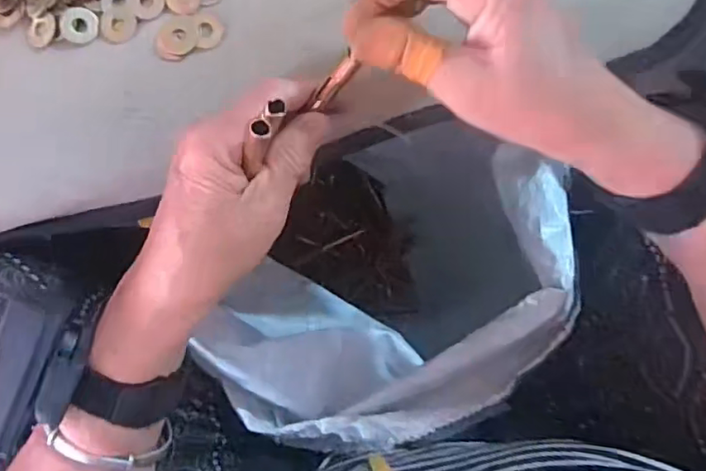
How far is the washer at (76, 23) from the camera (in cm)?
34.3
